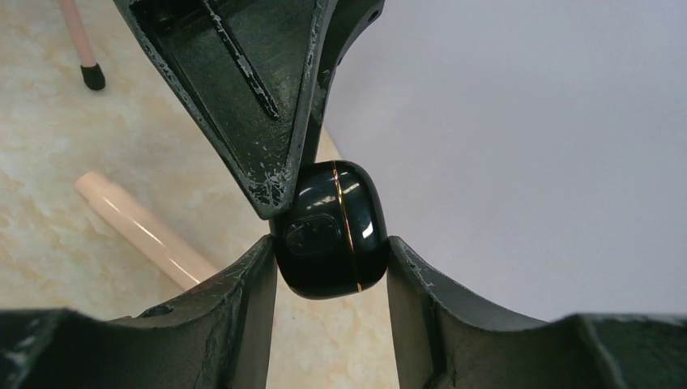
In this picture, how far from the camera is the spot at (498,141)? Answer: approximately 476mm
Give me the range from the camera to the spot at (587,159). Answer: approximately 422mm
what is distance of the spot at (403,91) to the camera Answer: approximately 539mm
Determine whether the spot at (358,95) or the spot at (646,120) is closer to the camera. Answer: the spot at (646,120)
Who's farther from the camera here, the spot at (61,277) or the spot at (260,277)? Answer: the spot at (61,277)
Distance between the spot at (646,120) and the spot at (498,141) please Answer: approximately 156mm
